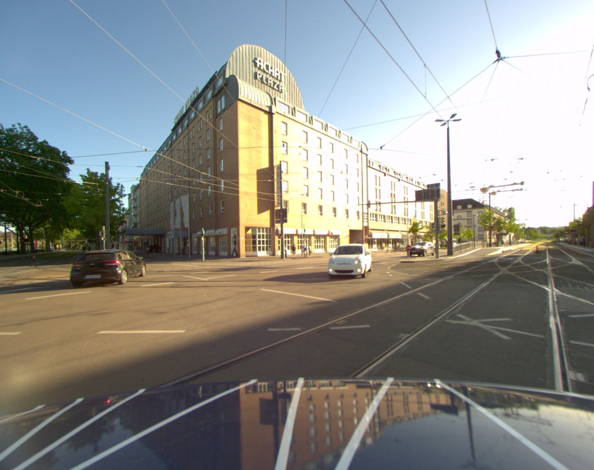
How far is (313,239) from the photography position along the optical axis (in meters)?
41.6

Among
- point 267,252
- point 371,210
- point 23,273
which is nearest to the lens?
point 23,273

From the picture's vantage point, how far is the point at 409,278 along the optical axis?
32.4 ft

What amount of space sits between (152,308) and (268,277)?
6.40 m

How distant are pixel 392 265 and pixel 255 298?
919 centimetres

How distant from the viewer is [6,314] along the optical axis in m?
6.71

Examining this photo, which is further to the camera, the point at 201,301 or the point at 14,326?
the point at 201,301

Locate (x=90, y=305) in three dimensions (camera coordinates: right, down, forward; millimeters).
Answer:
(-5897, 2000, 7590)

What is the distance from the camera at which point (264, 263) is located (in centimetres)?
2338

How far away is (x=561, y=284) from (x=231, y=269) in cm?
1543

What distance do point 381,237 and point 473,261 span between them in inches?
1765

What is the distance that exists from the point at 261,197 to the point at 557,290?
30588 millimetres

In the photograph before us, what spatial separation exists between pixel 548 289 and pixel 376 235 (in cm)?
5231

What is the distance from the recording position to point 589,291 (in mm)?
6789

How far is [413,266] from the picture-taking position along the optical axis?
1394cm

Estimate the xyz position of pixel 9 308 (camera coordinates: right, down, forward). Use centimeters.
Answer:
(-781, 201, 726)

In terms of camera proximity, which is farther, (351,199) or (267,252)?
(351,199)

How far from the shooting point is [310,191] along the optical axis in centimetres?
4144

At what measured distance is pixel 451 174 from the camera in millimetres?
27523

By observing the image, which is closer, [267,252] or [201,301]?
[201,301]

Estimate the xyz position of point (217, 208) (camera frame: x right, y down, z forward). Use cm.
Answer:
(-1119, -369, 3761)

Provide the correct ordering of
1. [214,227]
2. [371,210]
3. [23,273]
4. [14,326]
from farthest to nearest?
[371,210] > [214,227] > [23,273] > [14,326]

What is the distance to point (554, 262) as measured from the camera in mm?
14607
